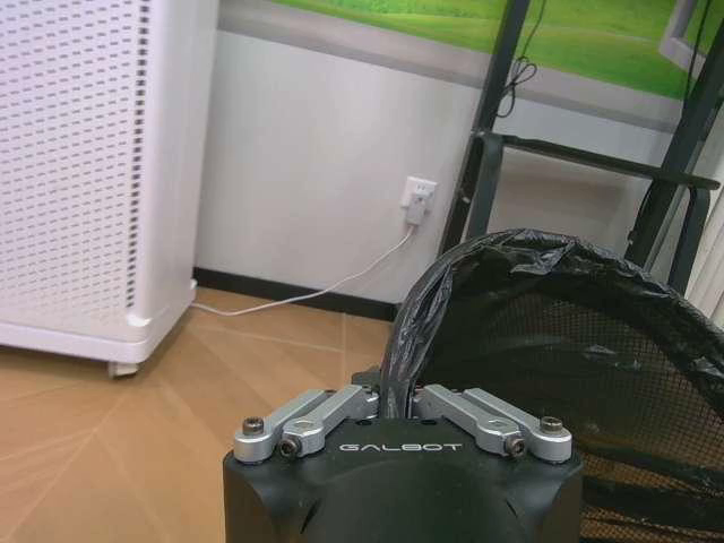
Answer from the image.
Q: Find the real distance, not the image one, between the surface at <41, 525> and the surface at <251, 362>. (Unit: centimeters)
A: It's about 48.6 cm.
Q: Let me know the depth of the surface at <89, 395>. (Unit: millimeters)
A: Depth: 777 mm.
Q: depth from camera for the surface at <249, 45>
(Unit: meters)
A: It's about 1.102 m away.
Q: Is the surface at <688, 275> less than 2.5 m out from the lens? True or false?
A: true
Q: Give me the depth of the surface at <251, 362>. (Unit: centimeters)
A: Estimated at 99.3 cm.
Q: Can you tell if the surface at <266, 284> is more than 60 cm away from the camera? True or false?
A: true
